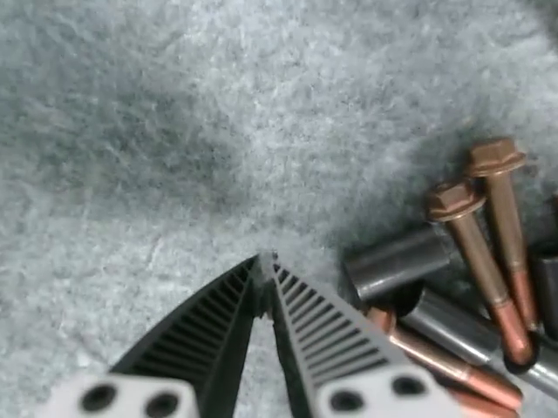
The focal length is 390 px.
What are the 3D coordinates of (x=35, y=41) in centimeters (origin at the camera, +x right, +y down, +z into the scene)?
(-8.5, -5.8, 13.7)

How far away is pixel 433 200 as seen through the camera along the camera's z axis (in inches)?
5.49

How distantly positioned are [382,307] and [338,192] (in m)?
0.045

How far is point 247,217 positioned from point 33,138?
0.081 metres

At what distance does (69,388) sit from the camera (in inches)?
2.85

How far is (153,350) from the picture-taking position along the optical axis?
8.9 cm

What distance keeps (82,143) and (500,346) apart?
0.174m

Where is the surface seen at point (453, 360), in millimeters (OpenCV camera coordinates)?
(64, 56, 146)

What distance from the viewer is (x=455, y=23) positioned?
13.9cm

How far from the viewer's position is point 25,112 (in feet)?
0.461

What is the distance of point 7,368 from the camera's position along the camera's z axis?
0.153m

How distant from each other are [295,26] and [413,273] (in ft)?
0.313

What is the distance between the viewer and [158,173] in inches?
5.67

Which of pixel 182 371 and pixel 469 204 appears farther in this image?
pixel 469 204

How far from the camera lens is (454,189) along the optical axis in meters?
0.136

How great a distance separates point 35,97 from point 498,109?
0.544 feet

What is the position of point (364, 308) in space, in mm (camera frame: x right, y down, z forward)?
(32, 38, 150)

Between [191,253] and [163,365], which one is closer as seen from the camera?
[163,365]

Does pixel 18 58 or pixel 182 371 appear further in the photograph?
pixel 18 58

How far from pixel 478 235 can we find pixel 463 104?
48mm

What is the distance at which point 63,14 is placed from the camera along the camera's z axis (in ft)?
0.447
